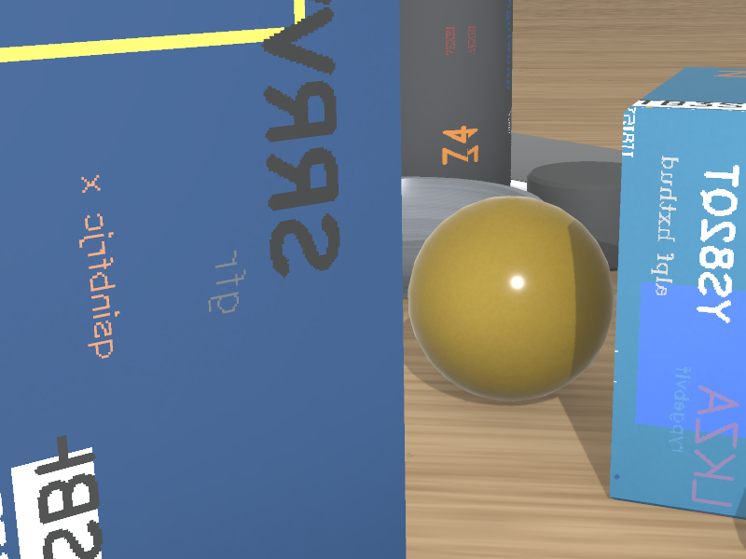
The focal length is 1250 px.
quick check: the spot at pixel (x=228, y=353) or the ball at (x=511, y=298) closer to cam?
Answer:
spot at pixel (x=228, y=353)
Is the spot at pixel (x=587, y=286) in excess of 19 cm from the lens? Yes or no?
Answer:
Yes
Say the depth of the spot at pixel (x=97, y=213). Measure in centimeters. Number only.
Answer:
14.7
Please tell me the depth of the spot at pixel (x=613, y=257) as seen from the camera. Measure in centimeters. Number only.
Answer:
35.7
please estimate depth for the spot at pixel (x=655, y=275)
Measure in centimeters. Number only.
Answer:
20.5
Which one is more distant from the lens: the spot at pixel (x=232, y=47) or the spot at pixel (x=607, y=371)?
Answer:
spot at pixel (x=607, y=371)
Distance between the ball at (x=511, y=298) and the spot at pixel (x=655, y=275) please
Measure in centimeters. Number only.
Answer:
4.1
What is the Euclidean distance between the spot at pixel (x=613, y=257) and the spot at pixel (x=97, y=213) in centimeters? Number only.
Answer:
23.3
